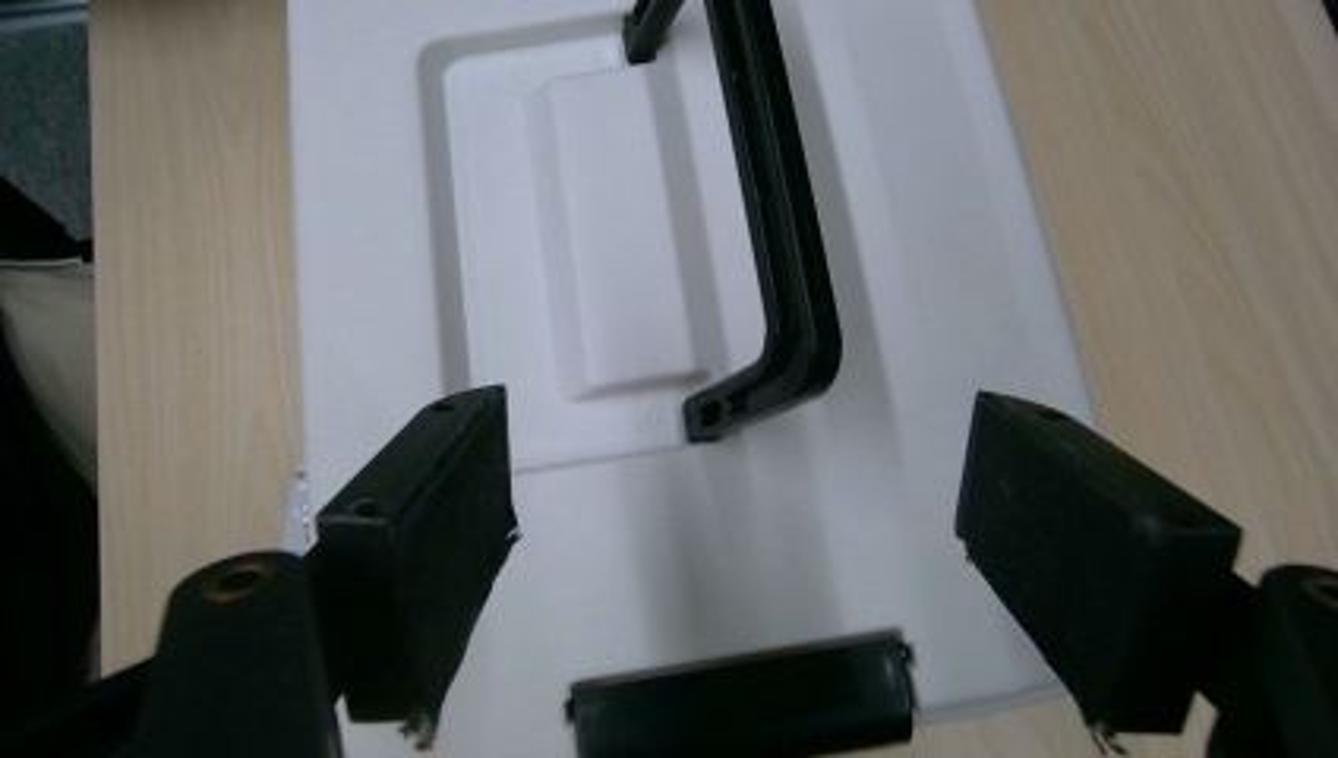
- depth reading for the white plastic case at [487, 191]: 16.8 cm
